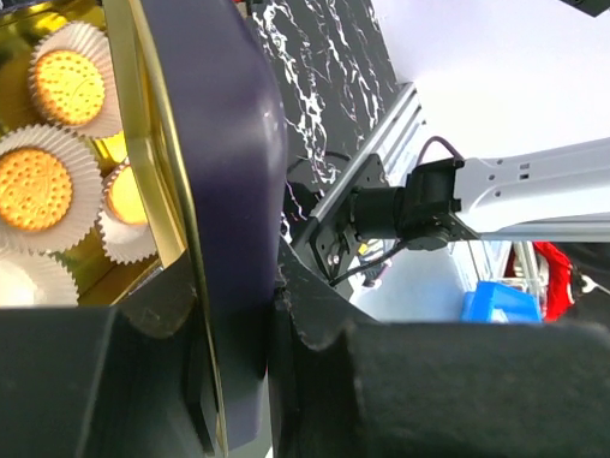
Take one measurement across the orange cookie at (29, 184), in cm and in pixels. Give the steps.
Real span ≈ 4.7 cm
Endpoints: (29, 149), (29, 230)
Span in the image = 230 - 149 = 81 px
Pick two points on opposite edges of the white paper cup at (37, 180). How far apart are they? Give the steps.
Real span ≈ 7.5 cm
Endpoints: (37, 125), (37, 250)
Span in the image = 250 - 125 = 125 px
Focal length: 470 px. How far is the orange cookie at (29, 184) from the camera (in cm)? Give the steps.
Distance from the camera = focal length * real span / span in the image = 470 * 4.7 / 81 = 27.3 cm
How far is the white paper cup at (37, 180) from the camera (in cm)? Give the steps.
Distance from the camera = focal length * real span / span in the image = 470 * 7.5 / 125 = 28.2 cm
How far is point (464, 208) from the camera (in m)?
0.45
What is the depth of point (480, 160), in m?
0.46
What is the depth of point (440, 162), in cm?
49.5
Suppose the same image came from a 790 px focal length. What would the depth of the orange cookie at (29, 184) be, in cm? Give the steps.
Distance from the camera = focal length * real span / span in the image = 790 * 4.7 / 81 = 45.8 cm
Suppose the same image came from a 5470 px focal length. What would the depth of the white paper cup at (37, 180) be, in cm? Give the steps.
Distance from the camera = focal length * real span / span in the image = 5470 * 7.5 / 125 = 328.2 cm
